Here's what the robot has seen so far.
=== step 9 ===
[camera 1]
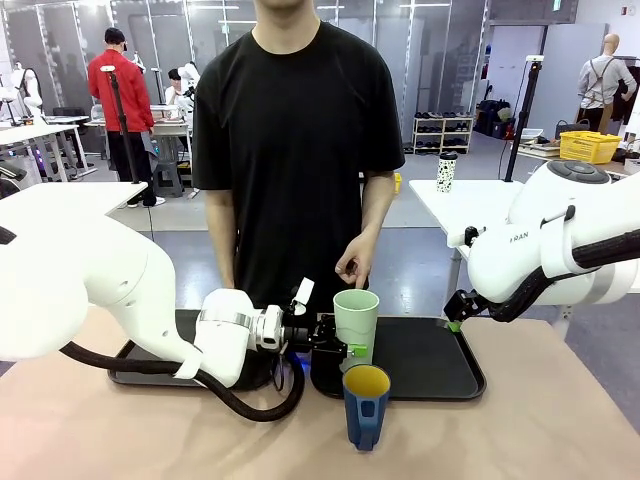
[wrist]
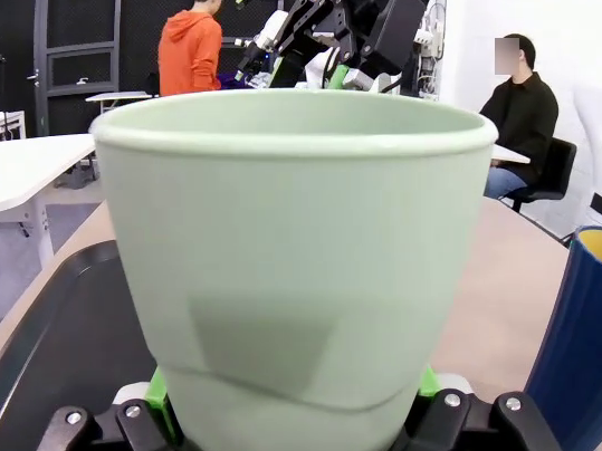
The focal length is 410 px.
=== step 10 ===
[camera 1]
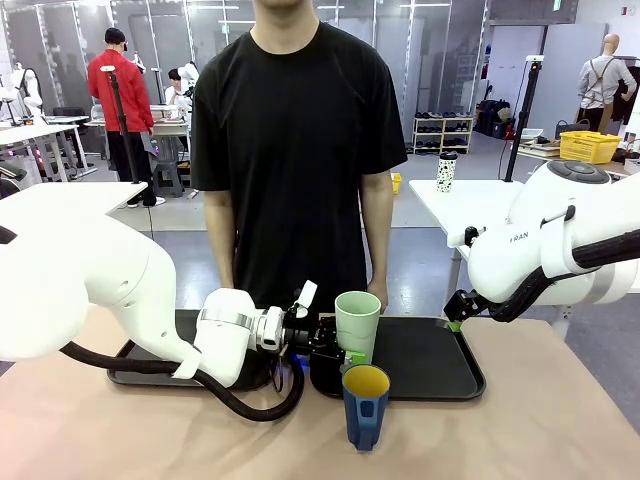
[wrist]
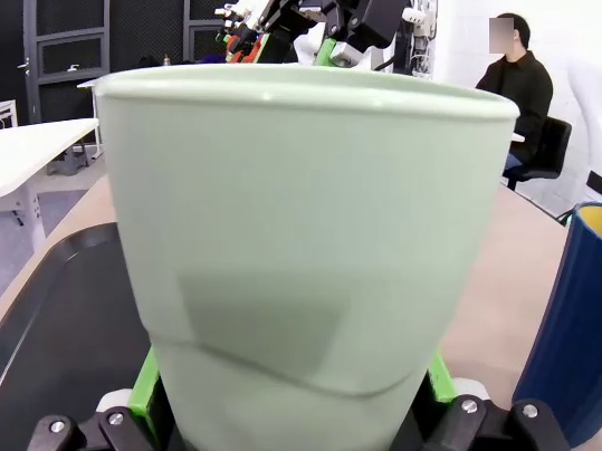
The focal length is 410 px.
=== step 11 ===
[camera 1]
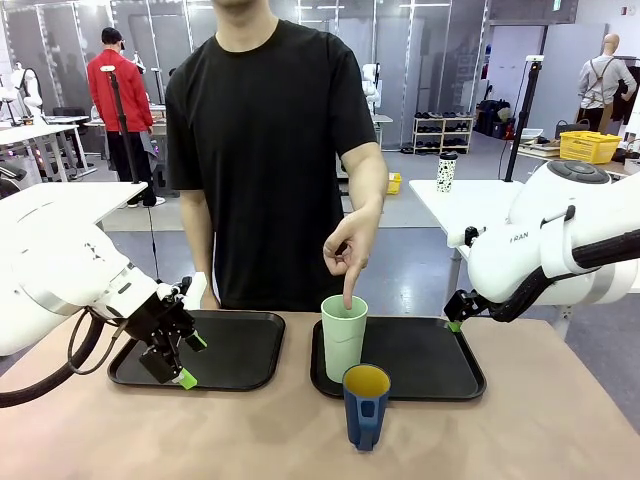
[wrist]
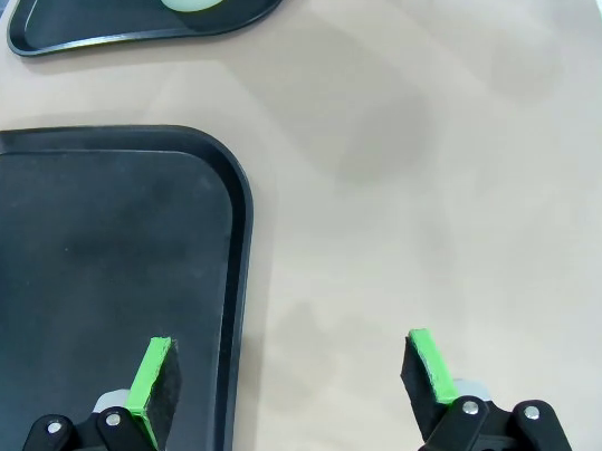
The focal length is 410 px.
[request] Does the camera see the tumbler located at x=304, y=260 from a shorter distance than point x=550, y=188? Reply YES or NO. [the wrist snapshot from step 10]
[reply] YES
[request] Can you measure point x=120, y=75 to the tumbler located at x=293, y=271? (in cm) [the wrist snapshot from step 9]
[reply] 461.7
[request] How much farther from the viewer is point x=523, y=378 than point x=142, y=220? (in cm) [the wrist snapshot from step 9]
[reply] 16.9
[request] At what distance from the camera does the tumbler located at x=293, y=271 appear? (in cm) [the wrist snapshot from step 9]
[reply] 5.9
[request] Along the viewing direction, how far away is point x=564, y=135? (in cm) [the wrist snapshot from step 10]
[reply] 213.1
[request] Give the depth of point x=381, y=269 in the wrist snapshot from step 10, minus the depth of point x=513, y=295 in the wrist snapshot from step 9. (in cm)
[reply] -27.4
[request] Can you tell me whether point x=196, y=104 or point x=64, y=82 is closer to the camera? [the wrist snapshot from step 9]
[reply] point x=196, y=104
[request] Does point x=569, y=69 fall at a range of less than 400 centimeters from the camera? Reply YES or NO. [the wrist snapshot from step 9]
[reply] YES
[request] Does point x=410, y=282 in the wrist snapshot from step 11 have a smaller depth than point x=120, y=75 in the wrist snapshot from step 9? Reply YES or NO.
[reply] YES
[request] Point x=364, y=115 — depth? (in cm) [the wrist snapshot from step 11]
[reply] 25.8
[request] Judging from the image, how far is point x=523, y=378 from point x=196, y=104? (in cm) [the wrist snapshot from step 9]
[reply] 25.7
